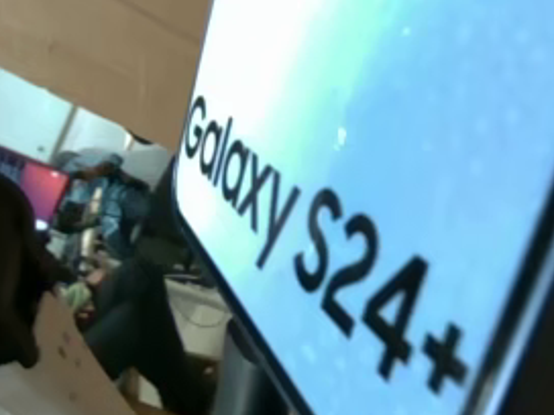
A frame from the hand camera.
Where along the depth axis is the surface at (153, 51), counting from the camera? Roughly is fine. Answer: Somewhere near 82 centimetres.
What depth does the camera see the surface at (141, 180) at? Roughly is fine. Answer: Approximately 381 centimetres.
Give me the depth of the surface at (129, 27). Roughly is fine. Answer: 80 centimetres from the camera.
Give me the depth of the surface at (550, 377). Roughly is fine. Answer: I'd say 4 centimetres.
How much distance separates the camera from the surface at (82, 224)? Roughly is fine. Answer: The surface at (82, 224) sits about 280 centimetres away.
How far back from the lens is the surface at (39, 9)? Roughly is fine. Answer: Close to 77 centimetres.
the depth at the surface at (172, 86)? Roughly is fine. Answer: Depth: 84 centimetres.
